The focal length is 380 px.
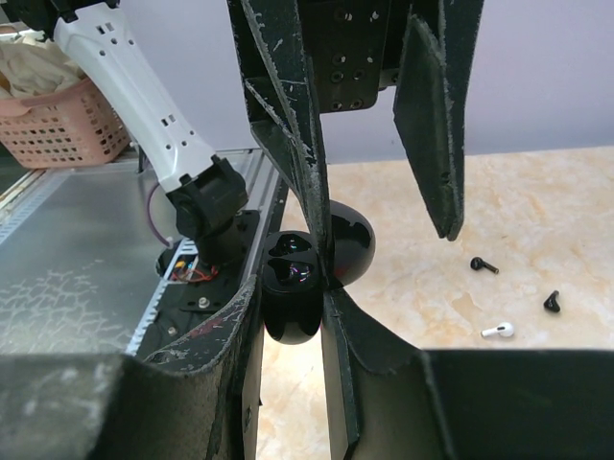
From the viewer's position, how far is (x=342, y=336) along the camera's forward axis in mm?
87

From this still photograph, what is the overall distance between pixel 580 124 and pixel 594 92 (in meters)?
0.056

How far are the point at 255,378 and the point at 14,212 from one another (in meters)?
0.828

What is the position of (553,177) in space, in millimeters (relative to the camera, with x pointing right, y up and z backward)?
(383, 86, -579)

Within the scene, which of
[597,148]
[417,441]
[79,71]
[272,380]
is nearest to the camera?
[417,441]

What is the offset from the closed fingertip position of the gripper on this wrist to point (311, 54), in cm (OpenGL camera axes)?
(0.5, 9.3, -0.3)

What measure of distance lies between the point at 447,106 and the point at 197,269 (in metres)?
0.454

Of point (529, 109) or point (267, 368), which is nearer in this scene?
point (267, 368)

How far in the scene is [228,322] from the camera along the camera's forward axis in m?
0.096

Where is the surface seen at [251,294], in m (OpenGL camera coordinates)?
(-0.018, -0.020, -0.120)

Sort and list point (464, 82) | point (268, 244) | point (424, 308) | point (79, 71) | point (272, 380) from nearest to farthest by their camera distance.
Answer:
point (464, 82), point (268, 244), point (272, 380), point (424, 308), point (79, 71)

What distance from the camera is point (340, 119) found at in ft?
2.342

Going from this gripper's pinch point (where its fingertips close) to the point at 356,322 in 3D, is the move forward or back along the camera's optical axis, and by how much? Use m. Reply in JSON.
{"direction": "back", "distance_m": 0.052}

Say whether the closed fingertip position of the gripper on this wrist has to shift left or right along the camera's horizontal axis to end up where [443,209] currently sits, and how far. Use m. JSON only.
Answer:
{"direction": "right", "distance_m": 0.051}

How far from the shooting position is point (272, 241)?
14.6cm

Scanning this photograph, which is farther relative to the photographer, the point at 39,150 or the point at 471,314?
the point at 39,150

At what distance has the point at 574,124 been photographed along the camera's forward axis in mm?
664

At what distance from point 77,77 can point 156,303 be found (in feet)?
1.610

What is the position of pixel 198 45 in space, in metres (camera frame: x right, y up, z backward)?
(-0.189, 0.327, -0.649)

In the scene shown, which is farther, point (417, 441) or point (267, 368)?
point (267, 368)

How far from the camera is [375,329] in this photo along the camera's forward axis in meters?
0.092

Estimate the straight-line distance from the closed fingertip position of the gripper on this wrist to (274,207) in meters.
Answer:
0.488

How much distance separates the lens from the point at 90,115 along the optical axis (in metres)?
0.741

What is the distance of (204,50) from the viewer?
2.142ft

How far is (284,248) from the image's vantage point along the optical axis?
14.5 centimetres

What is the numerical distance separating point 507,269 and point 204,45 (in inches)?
23.39

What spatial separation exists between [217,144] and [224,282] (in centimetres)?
38.1
